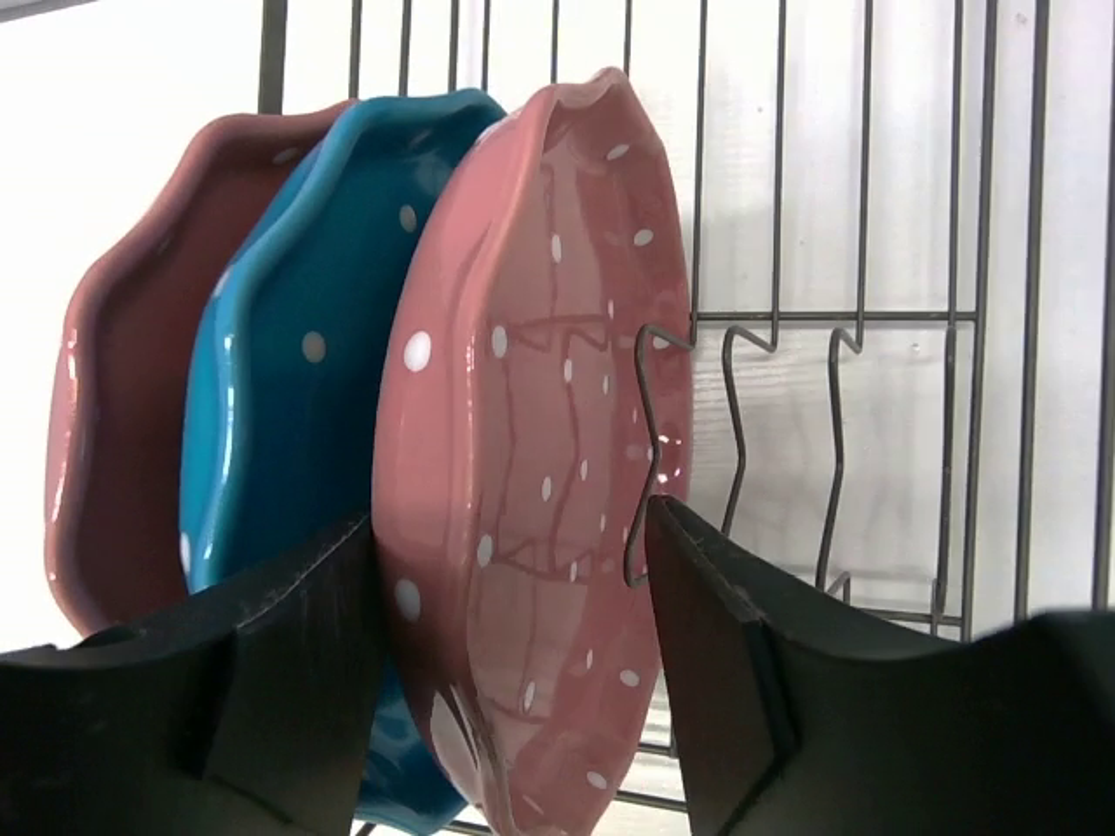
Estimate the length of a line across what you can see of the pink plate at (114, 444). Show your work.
Actual size ≈ 11.2 cm
Opposite edges: (70, 621), (237, 115)
Size in pixels = √((237 - 70)² + (621 - 115)²) = 533 px
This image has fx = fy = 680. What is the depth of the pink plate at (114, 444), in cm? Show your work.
Distance = focal length · actual size / size in pixels = 680 · 11.2 / 533 = 14.3 cm
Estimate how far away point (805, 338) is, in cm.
27.1
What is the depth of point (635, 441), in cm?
21.8
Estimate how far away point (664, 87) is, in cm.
28.7
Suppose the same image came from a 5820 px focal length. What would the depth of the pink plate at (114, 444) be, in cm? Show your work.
Distance = focal length · actual size / size in pixels = 5820 · 11.2 / 533 = 122.3 cm
